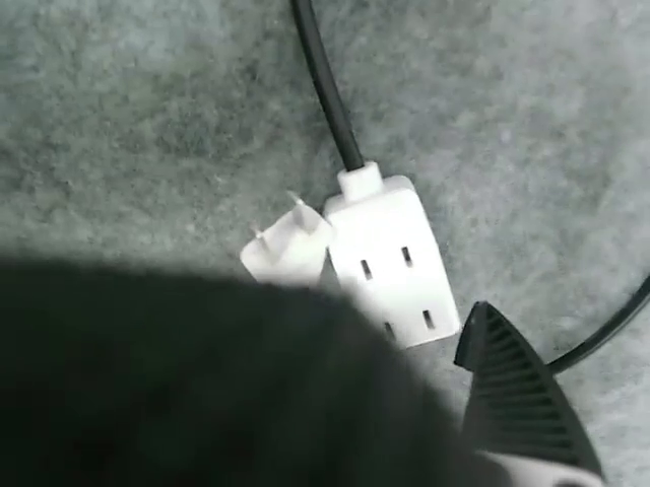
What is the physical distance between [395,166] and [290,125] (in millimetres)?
34

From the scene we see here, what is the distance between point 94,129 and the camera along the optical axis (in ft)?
0.442

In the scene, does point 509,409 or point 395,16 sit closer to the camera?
point 509,409

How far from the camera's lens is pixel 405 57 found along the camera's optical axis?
128 millimetres

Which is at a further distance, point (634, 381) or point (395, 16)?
point (634, 381)

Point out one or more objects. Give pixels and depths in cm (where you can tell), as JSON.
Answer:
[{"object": "small white two-prong plug", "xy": [289, 249]}, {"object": "white plastic socket block", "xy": [391, 269], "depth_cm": 13.5}]

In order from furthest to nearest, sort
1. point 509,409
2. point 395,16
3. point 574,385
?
point 574,385, point 395,16, point 509,409

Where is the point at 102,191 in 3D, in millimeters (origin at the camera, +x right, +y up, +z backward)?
(-72, 16, -143)

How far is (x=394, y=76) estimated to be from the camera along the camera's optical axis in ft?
0.428

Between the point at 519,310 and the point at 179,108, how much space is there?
0.431 ft

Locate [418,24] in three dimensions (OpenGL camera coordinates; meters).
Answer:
(0.023, 0.059, -0.125)

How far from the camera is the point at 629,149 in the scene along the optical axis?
0.139 m

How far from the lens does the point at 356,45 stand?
0.416ft

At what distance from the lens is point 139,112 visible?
133 mm

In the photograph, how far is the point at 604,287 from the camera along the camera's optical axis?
0.160 metres

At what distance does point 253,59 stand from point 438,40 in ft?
0.168

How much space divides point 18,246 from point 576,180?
0.180m

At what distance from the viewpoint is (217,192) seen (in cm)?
14.4
